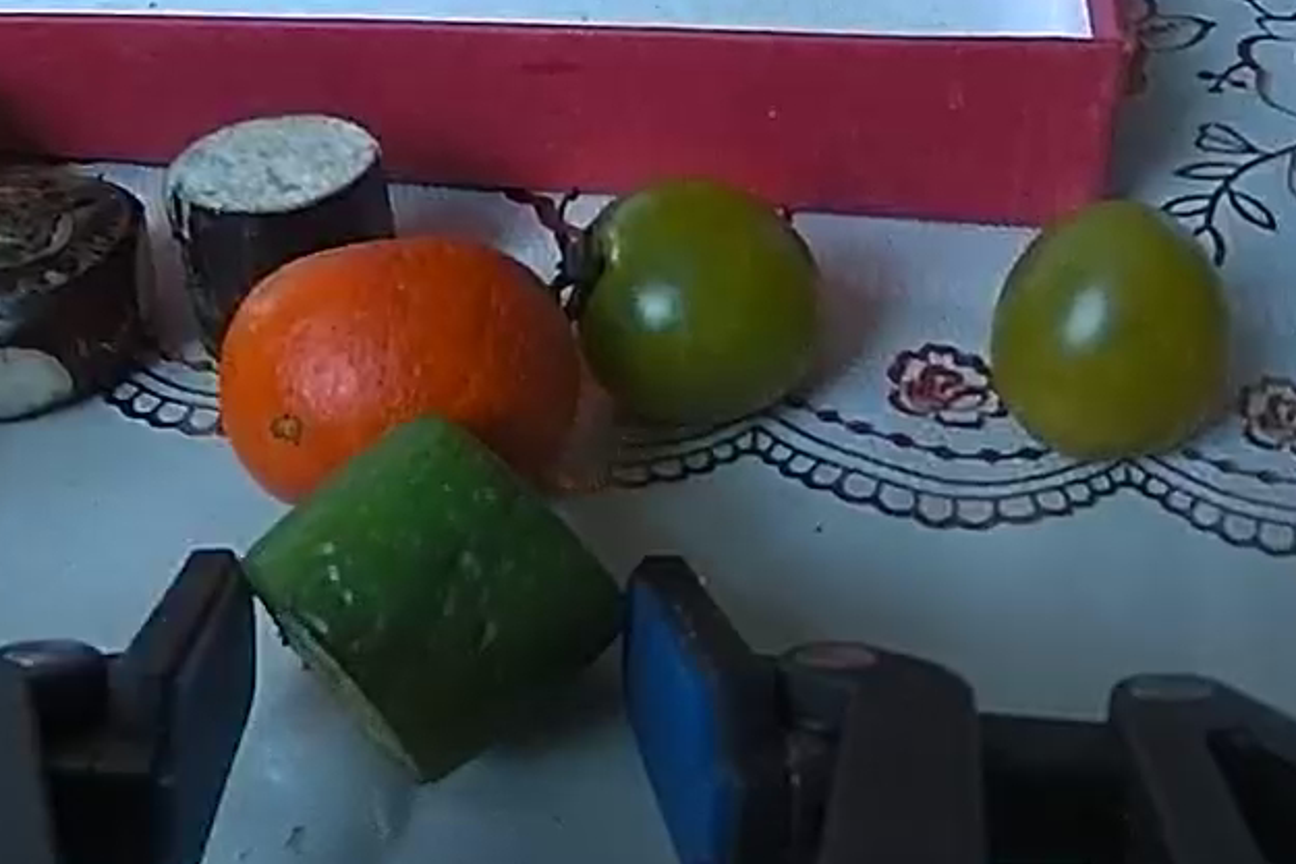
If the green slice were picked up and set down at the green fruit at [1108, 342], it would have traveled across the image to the right.
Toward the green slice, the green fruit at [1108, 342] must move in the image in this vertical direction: down.
